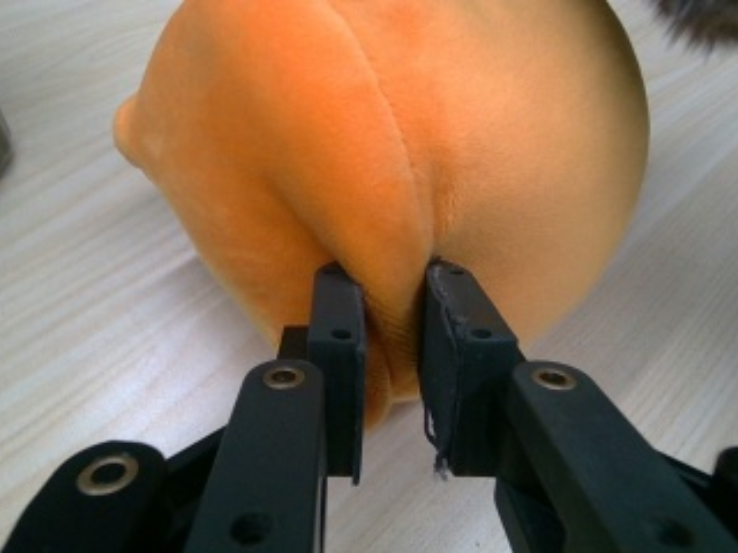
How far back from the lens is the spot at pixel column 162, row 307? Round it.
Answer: 17 cm.
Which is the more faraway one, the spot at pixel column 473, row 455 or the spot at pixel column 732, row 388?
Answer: The spot at pixel column 732, row 388.
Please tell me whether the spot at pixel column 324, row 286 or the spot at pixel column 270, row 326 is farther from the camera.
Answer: The spot at pixel column 270, row 326.
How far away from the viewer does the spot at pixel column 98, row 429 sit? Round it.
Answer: 14 cm.
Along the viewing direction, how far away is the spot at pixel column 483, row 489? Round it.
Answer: 14 cm.
